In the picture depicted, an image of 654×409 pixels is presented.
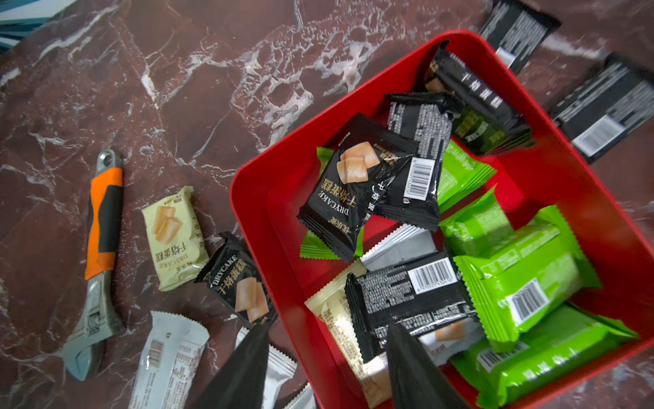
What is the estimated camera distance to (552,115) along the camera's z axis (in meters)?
0.17

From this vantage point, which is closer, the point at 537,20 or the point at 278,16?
the point at 537,20

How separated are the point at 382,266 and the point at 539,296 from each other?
0.09 m

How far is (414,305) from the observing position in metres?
0.15

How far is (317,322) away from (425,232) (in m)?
0.11

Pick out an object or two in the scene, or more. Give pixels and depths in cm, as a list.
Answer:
- lone black packet [241, 279]: 18.7 cm
- orange-handled wrench [100, 255]: 21.8 cm
- barcode-up black packet [406, 286]: 15.4 cm
- cookies [368, 183]: 16.0 cm
- red storage box [255, 219]: 17.3 cm

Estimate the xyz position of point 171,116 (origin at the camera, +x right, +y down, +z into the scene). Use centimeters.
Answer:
(-16.2, -8.5, 24.0)

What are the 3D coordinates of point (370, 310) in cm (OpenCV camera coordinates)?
(3.0, 6.8, 15.7)

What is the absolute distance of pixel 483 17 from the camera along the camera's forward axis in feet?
0.65

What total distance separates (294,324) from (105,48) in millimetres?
359

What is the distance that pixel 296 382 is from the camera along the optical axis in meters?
0.19

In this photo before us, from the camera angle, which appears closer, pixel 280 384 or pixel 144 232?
pixel 280 384

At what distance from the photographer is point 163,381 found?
189 millimetres

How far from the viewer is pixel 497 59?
0.13 metres

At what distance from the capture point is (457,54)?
6.03 inches

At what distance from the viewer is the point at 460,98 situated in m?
0.15

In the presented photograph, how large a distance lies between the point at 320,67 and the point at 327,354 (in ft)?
0.76

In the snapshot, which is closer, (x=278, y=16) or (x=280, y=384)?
(x=280, y=384)
